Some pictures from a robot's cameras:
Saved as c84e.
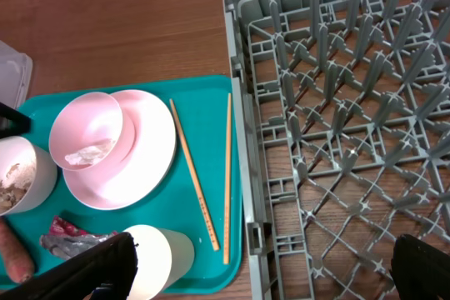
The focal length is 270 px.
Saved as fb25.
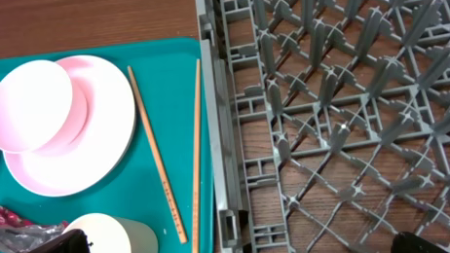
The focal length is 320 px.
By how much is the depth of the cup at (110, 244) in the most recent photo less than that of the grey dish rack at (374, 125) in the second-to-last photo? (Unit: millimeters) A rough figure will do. 69 mm
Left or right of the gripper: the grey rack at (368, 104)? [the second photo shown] Right
